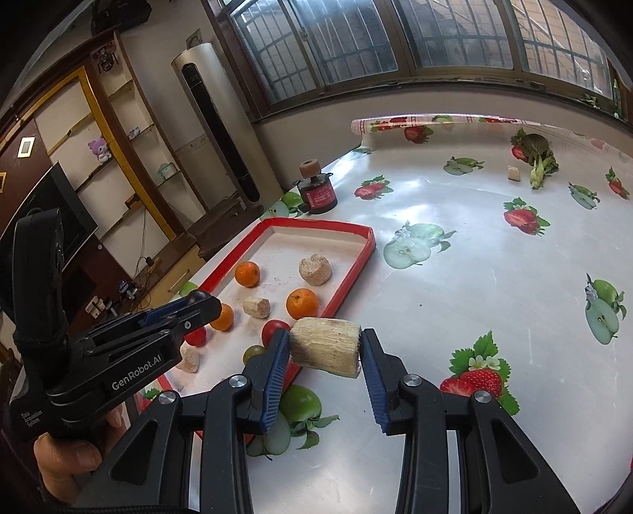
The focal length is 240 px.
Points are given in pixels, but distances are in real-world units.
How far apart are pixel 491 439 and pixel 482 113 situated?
1.337 meters

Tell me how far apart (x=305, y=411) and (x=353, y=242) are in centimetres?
21.5

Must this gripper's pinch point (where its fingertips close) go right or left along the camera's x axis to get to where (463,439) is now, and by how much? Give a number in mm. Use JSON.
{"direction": "right", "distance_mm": 48}

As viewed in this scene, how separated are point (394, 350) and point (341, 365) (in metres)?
0.111

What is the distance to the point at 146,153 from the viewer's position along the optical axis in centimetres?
142.2

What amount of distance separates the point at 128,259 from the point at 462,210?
2.242 metres

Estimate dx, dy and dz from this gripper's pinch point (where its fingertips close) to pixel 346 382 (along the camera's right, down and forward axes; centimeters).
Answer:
(2.0, 6.1, 7.1)

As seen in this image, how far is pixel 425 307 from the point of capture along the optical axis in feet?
0.738

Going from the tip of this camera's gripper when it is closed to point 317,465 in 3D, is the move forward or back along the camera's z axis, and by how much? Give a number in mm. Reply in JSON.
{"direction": "forward", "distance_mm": 23}

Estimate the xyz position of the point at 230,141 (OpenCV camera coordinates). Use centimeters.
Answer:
(-70.5, -100.1, 157.9)

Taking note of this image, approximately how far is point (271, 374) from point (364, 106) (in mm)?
1538

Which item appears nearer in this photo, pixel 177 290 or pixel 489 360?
pixel 489 360

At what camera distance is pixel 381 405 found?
73mm

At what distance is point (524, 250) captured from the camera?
218mm

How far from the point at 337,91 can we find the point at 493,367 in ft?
5.583

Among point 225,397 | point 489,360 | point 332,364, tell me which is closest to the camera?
point 225,397

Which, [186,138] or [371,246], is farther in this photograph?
[186,138]

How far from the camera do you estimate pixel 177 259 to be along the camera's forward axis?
5.096 feet

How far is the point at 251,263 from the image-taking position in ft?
1.074

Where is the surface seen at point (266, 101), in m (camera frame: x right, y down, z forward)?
(-0.496, -1.493, 1.703)

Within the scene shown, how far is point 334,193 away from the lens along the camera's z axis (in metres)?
0.416

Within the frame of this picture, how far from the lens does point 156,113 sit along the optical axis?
134.7cm

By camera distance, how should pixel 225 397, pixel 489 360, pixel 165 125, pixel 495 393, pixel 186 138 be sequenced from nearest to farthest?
pixel 225 397 → pixel 495 393 → pixel 489 360 → pixel 165 125 → pixel 186 138

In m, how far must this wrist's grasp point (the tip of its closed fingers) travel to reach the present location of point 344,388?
0.096

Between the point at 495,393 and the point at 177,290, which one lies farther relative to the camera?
the point at 177,290

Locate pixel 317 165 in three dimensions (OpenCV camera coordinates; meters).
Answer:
(-0.008, -0.173, 0.368)

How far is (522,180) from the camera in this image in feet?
0.993
